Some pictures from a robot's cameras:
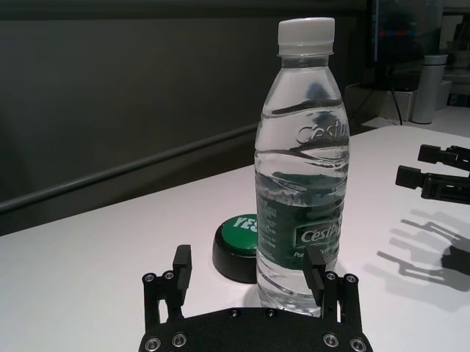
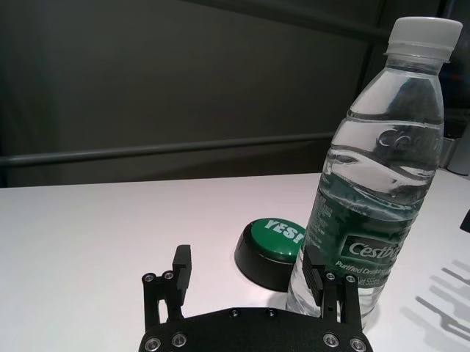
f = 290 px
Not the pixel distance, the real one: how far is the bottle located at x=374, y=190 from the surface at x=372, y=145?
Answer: They're about 0.024 metres apart.
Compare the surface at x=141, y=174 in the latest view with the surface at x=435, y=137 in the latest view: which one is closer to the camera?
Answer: The surface at x=435, y=137 in the latest view is closest.
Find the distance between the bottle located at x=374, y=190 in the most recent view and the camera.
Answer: Roughly 0.153 metres from the viewpoint.
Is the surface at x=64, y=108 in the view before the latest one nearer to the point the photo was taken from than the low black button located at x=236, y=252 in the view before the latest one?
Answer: no
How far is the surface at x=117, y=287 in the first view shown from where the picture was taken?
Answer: The depth is 0.296 metres.
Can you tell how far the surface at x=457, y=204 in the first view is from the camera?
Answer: I'd estimate 0.382 metres.
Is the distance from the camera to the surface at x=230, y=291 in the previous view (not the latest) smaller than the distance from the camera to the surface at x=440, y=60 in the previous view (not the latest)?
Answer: yes
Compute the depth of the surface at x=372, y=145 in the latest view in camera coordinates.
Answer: It's about 0.149 metres away.
